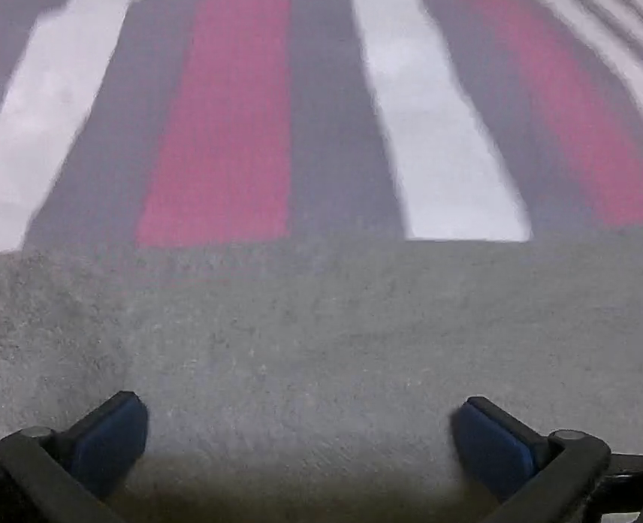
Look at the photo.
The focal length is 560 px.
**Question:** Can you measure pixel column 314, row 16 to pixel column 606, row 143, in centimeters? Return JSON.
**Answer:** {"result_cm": 19.5}

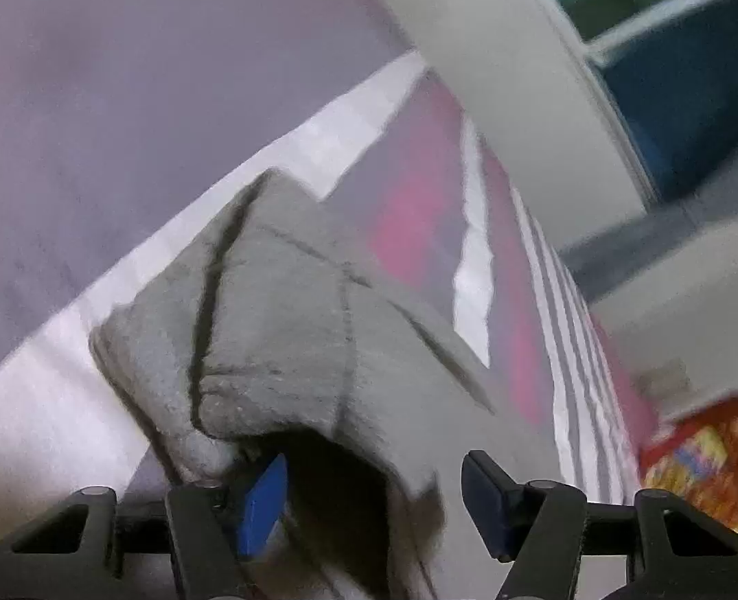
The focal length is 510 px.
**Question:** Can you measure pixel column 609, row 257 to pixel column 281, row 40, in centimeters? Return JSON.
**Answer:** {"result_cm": 188.7}

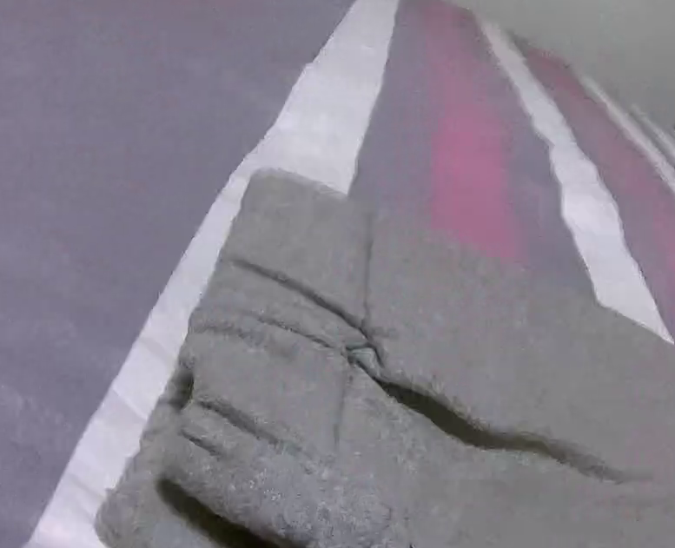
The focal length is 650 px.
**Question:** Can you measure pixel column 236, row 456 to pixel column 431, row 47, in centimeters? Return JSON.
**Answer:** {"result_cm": 62.9}

